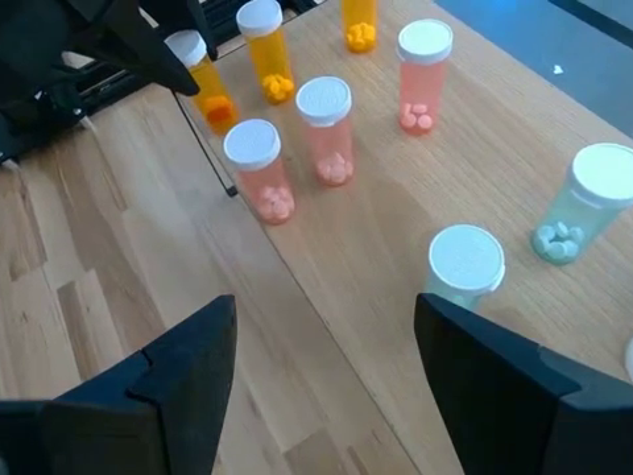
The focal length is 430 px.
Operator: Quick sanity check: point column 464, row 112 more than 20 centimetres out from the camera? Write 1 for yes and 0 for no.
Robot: 1
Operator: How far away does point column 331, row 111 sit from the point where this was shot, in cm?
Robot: 20.2 centimetres
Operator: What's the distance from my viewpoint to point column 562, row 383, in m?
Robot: 0.064 metres
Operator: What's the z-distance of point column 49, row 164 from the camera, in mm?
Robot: 503 millimetres
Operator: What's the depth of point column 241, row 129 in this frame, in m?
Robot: 0.203 metres
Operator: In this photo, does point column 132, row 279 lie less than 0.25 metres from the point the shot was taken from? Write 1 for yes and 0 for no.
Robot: 0
